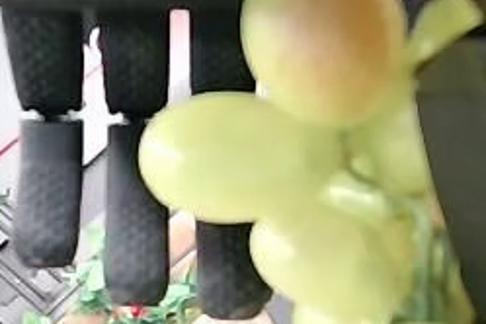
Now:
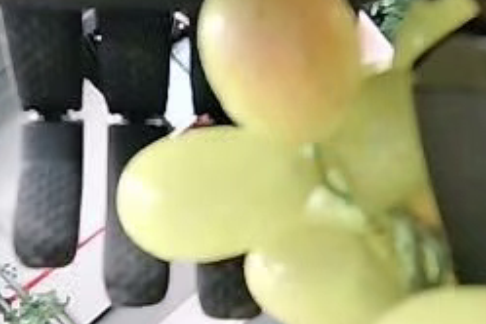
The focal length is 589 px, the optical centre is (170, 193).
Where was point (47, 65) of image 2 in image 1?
on the gripper
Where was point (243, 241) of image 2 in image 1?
moved
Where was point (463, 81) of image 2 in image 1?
on the gripper
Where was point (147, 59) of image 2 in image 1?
on the gripper
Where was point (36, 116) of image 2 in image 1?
on the gripper
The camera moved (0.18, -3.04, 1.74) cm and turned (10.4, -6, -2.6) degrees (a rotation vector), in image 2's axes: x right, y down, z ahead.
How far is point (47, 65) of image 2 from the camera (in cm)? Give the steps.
In image 1: it moves with the camera, so can't triangulate
Depth by eye ~ 12.5 cm
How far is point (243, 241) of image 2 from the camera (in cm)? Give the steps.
In image 1: it moved, so can't triangulate
Depth by eye ~ 9.0 cm
